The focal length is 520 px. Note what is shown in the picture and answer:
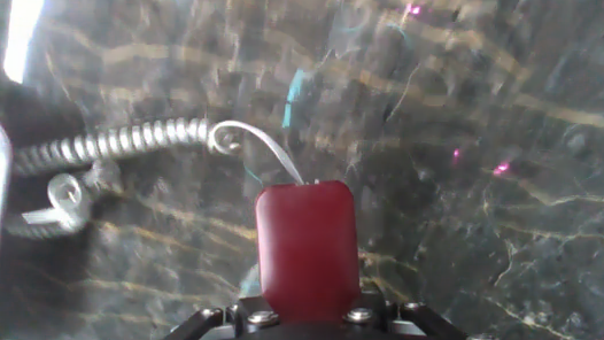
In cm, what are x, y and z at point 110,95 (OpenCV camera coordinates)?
(-10.3, -4.0, 28.4)

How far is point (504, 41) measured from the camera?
0.257 m

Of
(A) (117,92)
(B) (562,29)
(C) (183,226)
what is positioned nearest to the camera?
(B) (562,29)

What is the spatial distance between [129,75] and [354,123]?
0.123 m

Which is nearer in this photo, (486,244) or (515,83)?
(515,83)

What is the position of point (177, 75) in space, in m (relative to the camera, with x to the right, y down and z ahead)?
(-0.066, -0.050, 0.277)

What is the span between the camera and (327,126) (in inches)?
10.98

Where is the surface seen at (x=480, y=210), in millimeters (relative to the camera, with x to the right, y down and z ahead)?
(99, 23, 285)

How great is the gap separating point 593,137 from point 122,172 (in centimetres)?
25.6

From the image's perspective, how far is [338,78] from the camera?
0.886 feet

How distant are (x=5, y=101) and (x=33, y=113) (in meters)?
0.017

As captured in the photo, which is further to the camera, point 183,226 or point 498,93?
point 183,226

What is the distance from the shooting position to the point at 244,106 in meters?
0.279

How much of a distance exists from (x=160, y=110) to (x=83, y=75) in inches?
1.74

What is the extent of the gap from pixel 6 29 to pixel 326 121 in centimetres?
17.5

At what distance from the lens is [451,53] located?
26.1 cm

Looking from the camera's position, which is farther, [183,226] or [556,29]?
[183,226]

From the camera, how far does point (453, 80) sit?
10.43 inches

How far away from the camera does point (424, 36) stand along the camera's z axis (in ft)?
0.851

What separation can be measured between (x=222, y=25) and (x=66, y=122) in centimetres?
10.4

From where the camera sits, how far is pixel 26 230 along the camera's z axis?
0.306 metres

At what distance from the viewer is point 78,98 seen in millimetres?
286

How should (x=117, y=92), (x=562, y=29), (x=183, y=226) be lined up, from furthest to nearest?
(x=183, y=226), (x=117, y=92), (x=562, y=29)
